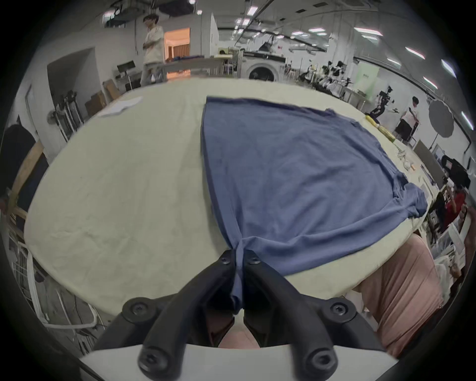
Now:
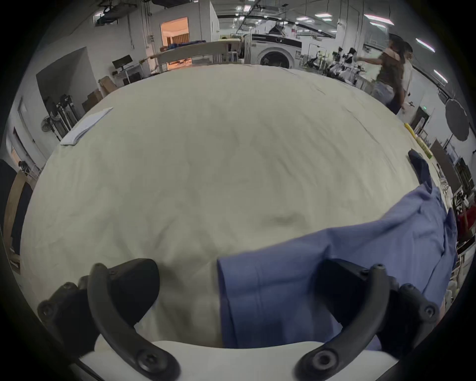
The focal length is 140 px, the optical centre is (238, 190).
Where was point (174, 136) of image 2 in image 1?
[192, 108]
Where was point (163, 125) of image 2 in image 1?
[187, 105]
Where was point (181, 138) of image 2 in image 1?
[195, 108]
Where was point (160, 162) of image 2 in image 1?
[188, 113]
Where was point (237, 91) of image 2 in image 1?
[219, 95]
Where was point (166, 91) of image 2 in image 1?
[183, 94]
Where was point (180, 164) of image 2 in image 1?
[196, 113]
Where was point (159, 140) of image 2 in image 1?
[186, 109]
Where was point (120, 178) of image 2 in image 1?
[172, 116]
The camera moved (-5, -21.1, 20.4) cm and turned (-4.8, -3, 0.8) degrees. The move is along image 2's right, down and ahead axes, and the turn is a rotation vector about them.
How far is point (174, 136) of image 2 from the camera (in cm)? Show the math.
Same point in image 1: (192, 108)
Lens distortion: too large to triangulate
Depth by eye ≈ 13.5 cm
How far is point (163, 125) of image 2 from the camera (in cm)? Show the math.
Same point in image 1: (187, 105)
Lens distortion: too large to triangulate
Depth by eye ≈ 14.9 cm
